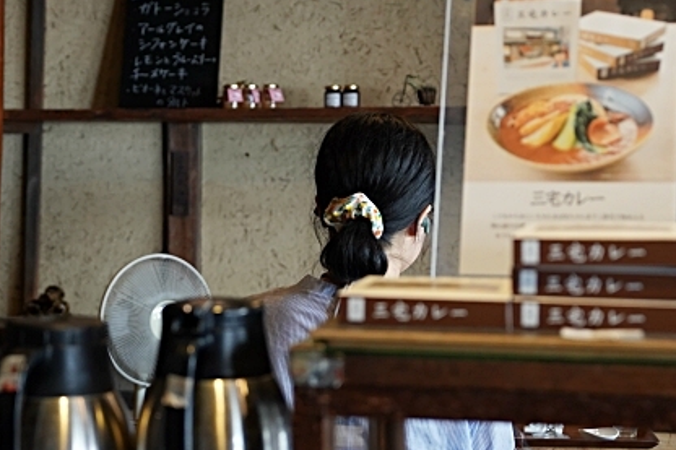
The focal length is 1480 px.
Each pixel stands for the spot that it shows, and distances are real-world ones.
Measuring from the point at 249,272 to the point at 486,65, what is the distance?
13.2ft

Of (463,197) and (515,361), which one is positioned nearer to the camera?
(515,361)

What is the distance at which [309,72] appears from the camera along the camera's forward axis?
18.0ft

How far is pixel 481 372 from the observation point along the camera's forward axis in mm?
1323

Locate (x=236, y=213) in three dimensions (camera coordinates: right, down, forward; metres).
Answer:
(-0.38, -0.04, 5.54)

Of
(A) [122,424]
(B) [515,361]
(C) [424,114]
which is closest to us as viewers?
(B) [515,361]

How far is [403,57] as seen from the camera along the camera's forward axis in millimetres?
5390

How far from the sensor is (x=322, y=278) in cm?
240

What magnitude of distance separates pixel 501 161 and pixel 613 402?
34 centimetres

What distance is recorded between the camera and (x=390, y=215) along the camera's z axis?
236cm

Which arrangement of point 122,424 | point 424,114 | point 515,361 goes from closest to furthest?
point 515,361
point 122,424
point 424,114

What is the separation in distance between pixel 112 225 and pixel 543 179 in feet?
13.9

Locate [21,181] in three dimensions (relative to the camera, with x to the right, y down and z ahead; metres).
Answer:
(-1.22, -0.17, 5.66)

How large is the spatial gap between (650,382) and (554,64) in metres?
0.40

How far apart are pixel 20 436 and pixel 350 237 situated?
2.92ft

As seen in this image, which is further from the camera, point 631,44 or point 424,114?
point 424,114

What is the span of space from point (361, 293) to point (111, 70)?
433 cm

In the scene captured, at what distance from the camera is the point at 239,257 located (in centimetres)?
555

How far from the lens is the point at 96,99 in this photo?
18.4 feet

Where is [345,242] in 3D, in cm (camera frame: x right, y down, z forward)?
(1, 3, 228)

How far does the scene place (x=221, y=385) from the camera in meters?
1.50

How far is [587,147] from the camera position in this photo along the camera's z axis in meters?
1.53
